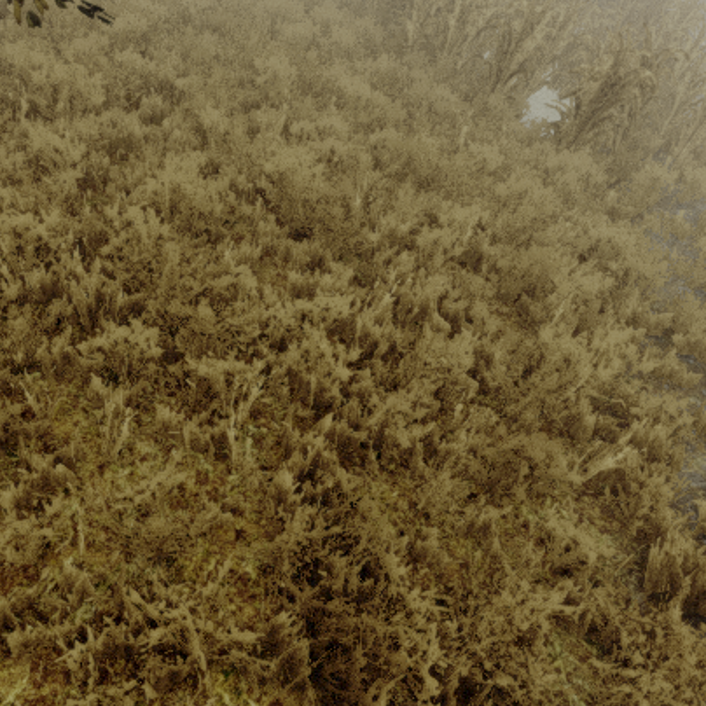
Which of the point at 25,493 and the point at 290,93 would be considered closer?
the point at 25,493

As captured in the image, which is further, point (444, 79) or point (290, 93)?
point (444, 79)

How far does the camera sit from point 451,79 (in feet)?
30.0

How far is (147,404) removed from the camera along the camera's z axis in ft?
12.3

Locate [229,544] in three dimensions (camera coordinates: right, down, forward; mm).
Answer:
(-723, 1099, 3282)

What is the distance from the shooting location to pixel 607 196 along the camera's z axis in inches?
304

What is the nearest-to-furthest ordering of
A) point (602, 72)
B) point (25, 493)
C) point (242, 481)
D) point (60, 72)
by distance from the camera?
point (25, 493)
point (242, 481)
point (60, 72)
point (602, 72)

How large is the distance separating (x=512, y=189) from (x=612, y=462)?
11.2 feet

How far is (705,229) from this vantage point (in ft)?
23.1

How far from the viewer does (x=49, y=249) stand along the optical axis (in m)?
4.27

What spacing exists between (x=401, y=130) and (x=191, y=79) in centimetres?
260

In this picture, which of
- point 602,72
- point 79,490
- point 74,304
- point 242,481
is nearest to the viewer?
point 79,490

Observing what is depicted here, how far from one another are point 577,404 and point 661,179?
187 inches

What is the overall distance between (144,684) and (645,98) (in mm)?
9581

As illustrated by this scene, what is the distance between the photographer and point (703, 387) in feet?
17.5

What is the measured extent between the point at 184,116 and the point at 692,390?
238 inches

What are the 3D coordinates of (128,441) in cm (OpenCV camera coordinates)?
(-144, 56, 353)

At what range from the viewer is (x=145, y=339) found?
145 inches

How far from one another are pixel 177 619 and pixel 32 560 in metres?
0.92

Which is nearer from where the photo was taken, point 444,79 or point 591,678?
point 591,678

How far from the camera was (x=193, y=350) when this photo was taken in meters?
3.81

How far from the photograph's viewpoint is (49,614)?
2.78 m

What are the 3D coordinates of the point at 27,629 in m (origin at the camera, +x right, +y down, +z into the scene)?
(-1.49, 1.26, 2.55)
